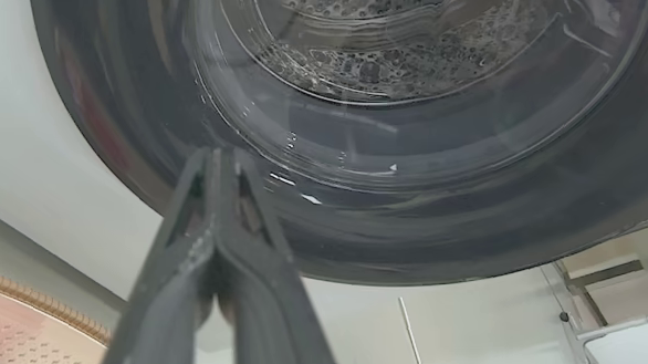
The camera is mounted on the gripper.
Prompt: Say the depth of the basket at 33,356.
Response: 441 millimeters

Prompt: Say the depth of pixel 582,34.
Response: 392 millimeters

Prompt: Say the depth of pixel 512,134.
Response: 440 millimeters

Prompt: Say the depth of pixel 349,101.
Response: 440 millimeters

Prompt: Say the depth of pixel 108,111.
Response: 353 millimeters

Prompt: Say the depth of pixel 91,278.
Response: 613 millimeters

